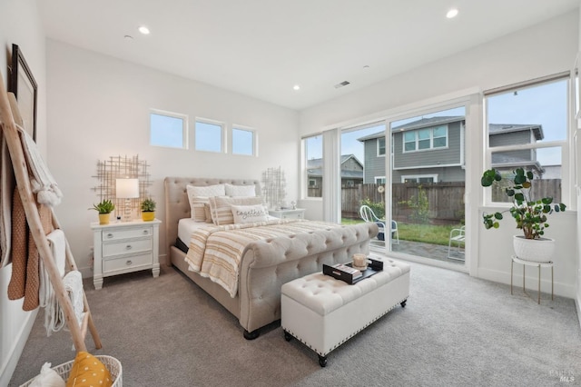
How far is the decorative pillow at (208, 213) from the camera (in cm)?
345.5
